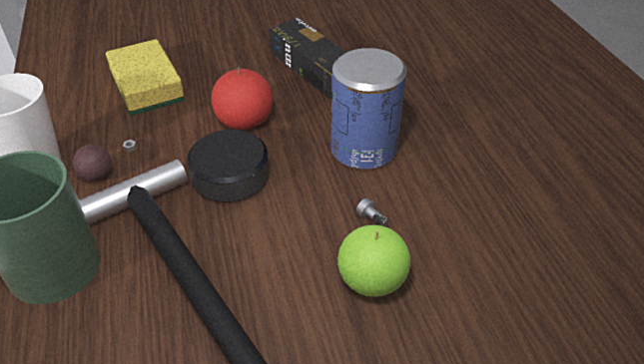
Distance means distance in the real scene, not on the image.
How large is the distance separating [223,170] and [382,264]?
0.201 metres

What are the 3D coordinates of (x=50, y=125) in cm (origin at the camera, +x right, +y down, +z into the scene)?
(-28.4, -6.0, 59.9)

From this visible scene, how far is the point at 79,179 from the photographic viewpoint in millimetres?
628

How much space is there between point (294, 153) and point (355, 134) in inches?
3.48

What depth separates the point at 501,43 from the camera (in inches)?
32.65

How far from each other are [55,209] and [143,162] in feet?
0.639

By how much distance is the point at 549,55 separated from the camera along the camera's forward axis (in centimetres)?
80.7

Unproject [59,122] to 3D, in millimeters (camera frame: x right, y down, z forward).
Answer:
(-321, -73, 701)

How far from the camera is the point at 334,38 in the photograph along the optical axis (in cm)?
84.1

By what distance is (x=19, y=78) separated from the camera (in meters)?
0.596

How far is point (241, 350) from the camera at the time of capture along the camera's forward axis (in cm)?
45.1

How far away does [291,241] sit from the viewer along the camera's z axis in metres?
0.566

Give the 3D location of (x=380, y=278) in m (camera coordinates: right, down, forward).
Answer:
(0.049, 0.080, 0.484)

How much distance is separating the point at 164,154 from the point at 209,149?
0.077 m

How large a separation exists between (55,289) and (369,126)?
335 millimetres

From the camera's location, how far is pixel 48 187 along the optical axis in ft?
1.722

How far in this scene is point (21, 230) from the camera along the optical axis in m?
0.446

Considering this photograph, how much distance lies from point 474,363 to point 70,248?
35.2 centimetres
